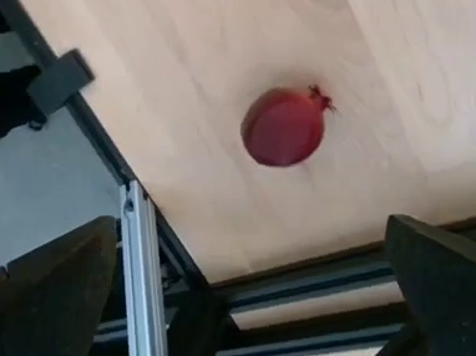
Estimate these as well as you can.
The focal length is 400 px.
**Question:** How far do I need to slide sideways to line up with the dark-red fruit near (284,127)? Reply in plain English.
**Answer:** The TCP must translate sideways to align with the dark-red fruit near (284,127), by 28 millimetres to the right.

**Question:** How much further along its pointing direction must the tool tip go to reach the level of the dark-red fruit near (284,127)? Reply in plain English.
**Answer:** The dark-red fruit near (284,127) lies ahead of the gripper tips, along the gripper axis, by 112 millimetres.

